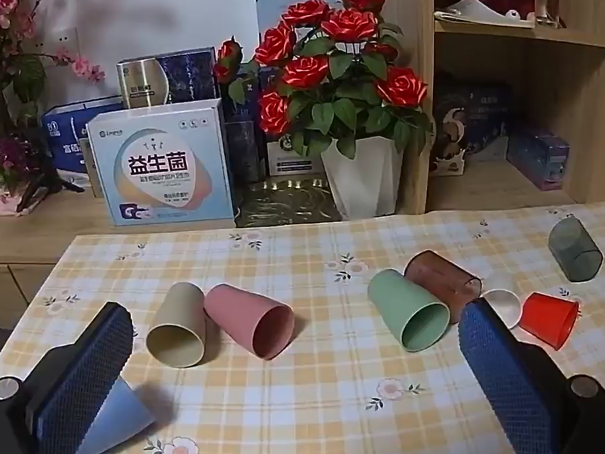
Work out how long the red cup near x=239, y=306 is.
approx. 119 millimeters
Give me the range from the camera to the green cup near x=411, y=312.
approx. 429 millimeters
